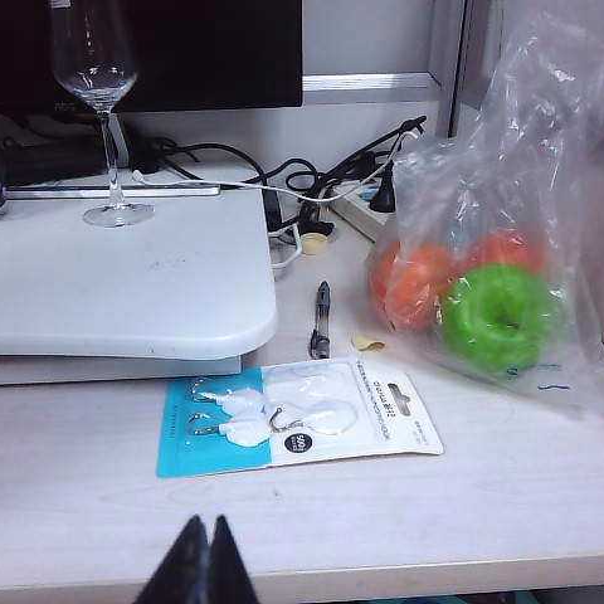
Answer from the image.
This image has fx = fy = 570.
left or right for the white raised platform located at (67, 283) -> Left
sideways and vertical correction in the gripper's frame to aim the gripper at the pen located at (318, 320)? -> 5.1 cm to the right; 19.5 cm down
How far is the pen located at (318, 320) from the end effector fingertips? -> 41.0 cm
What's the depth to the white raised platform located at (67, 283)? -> 46.0 cm
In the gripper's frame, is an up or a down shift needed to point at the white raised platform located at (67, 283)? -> Down
